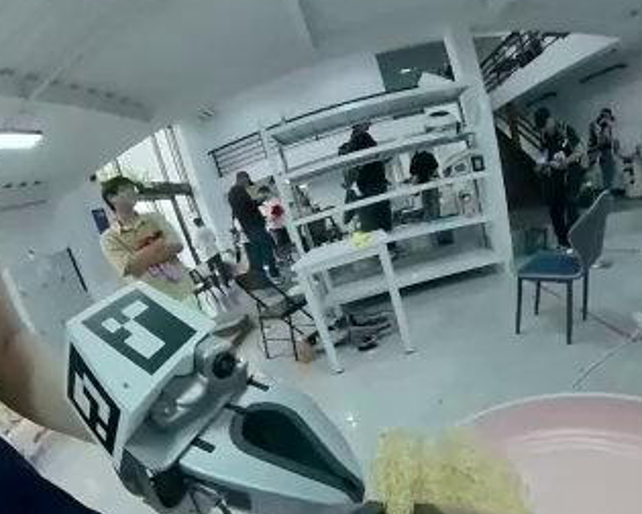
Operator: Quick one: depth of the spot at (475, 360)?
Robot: It's about 1.54 m away.
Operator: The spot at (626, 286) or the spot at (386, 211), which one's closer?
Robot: Closer: the spot at (626, 286)
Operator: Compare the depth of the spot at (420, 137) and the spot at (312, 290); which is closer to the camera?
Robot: I'd say the spot at (312, 290).
